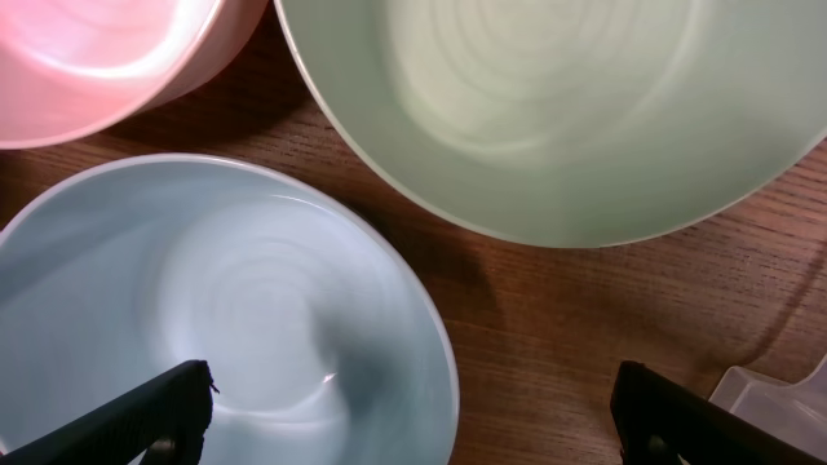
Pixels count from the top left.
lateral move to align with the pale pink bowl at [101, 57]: 0.09 m left
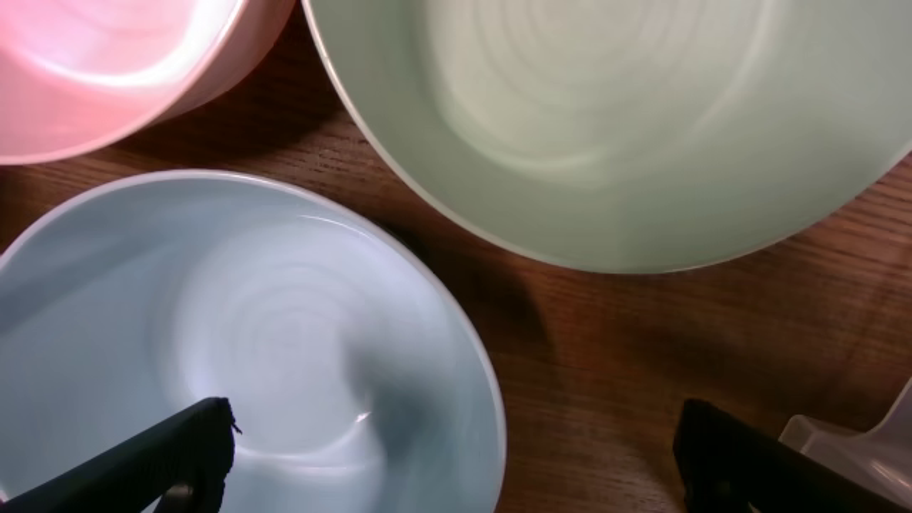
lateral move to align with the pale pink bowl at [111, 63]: 0.09 m left
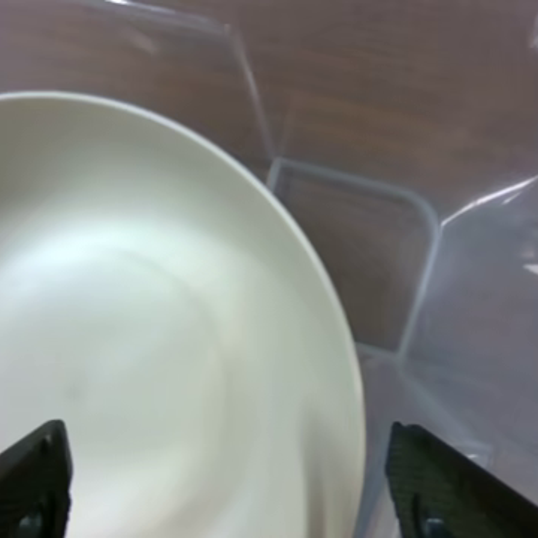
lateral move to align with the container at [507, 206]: 0.11 m right
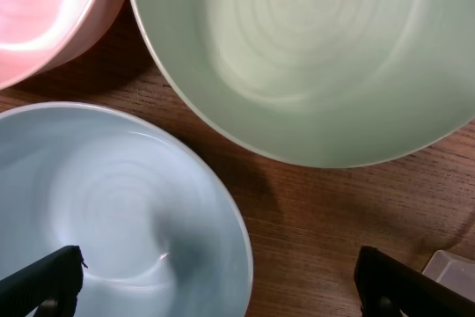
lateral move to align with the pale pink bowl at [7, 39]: 0.09 m left
